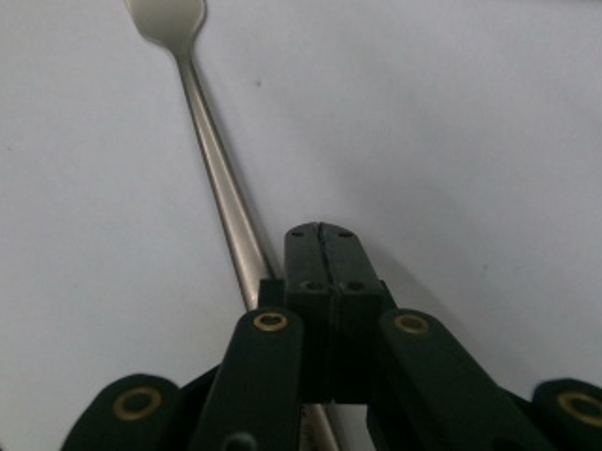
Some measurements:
* **est. distance the fork at pixel 221,185 to the surface at 123,318:** 0.045 meters.
* **the surface at 123,318 distance from viewpoint:** 0.109 meters.
* **the fork at pixel 221,185 camera range:** 0.114 meters.
